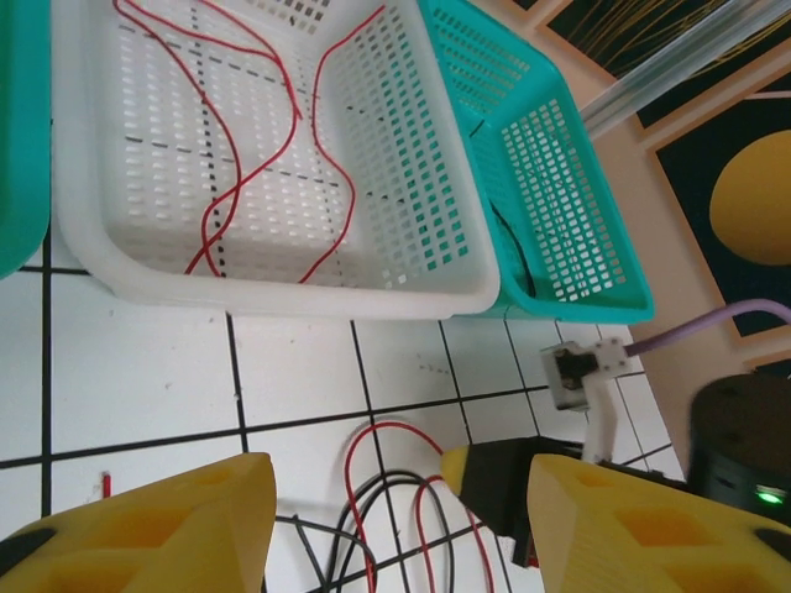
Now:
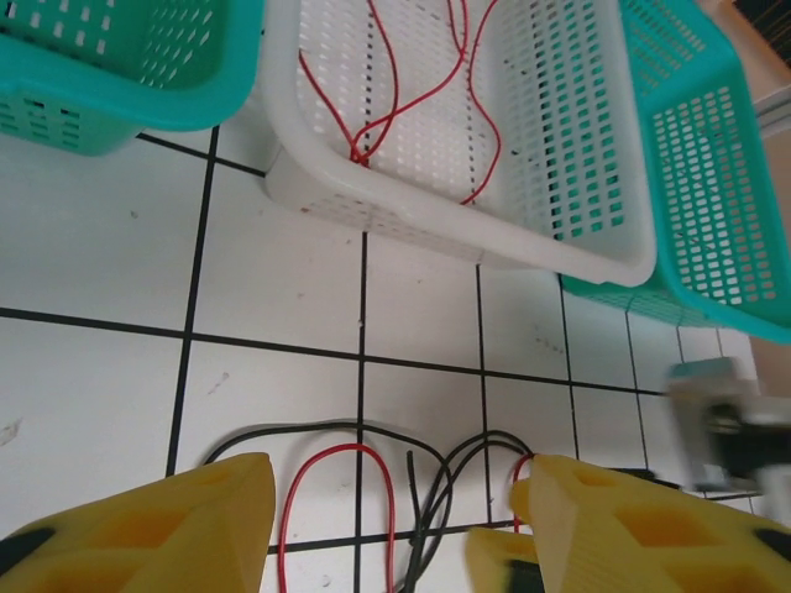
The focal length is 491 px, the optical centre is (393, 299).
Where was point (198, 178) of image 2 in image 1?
[35, 294]
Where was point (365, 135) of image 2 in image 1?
[213, 211]
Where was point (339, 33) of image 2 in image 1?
[170, 116]
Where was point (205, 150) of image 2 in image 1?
[38, 263]
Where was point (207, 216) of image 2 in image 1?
[51, 331]
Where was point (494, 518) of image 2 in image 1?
[404, 549]
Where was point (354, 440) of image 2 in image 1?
hidden
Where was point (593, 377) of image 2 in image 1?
[482, 388]
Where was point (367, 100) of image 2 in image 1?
[211, 177]
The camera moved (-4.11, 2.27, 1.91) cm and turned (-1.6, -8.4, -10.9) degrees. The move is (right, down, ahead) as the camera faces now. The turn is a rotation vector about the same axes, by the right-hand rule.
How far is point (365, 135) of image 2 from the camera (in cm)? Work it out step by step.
Same point in image 1: (213, 211)
Lens distortion: small
Corrected for the turn = (213, 211) rotated by (1.6, 8.4, 10.9) degrees = (310, 176)
Shift in x = 310 - 365 = -55 px
Pixels from centre = 310 - 393 = -83 px
Depth = (focal length * move right - pixels from centre * move ahead) / shift = (491 * (-4.11) - (-83) * 1.91) / (-55) = (-2018.01 - (-158.53)) / (-55) = -1859.48 / (-55) = 33.8 cm
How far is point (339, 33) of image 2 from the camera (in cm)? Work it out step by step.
Same point in image 1: (170, 116)
Lens distortion: small
Corrected for the turn = (170, 116) rotated by (1.6, 8.4, 10.9) degrees = (287, 79)
Shift in x = 287 - 339 = -52 px
Pixels from centre = 287 - 393 = -106 px
Depth = (focal length * move right - pixels from centre * move ahead) / shift = (491 * (-4.11) - (-106) * 1.91) / (-52) = (-2018.01 - (-202.46)) / (-52) = -1815.55 / (-52) = 34.9 cm
